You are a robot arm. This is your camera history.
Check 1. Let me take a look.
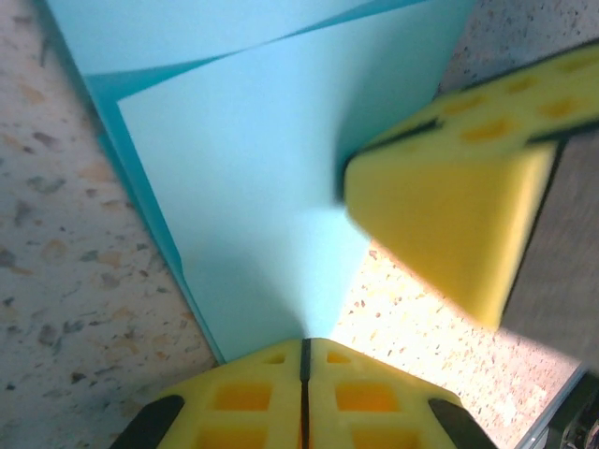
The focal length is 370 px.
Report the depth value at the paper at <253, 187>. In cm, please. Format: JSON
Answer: {"result_cm": 7.2}
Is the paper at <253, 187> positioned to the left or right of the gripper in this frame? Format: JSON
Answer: {"result": "left"}
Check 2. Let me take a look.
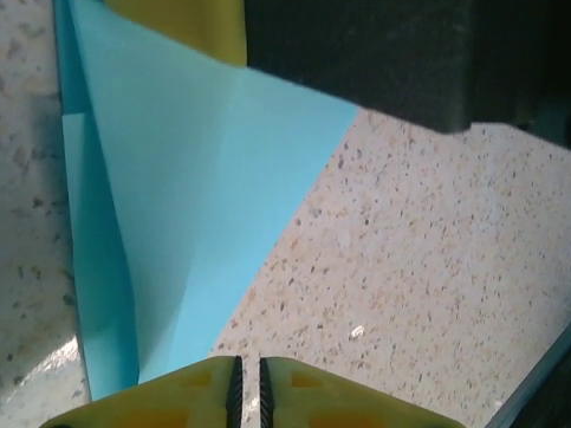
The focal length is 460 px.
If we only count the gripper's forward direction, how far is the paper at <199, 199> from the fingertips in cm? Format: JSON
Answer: {"result_cm": 4.0}
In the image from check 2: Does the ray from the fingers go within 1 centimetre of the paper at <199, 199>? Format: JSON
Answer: {"result": false}
